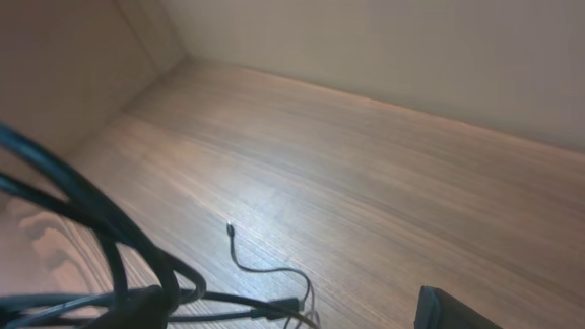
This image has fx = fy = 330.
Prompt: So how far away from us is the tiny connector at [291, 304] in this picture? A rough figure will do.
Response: 47cm

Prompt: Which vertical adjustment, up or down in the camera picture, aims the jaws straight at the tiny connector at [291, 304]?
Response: Down

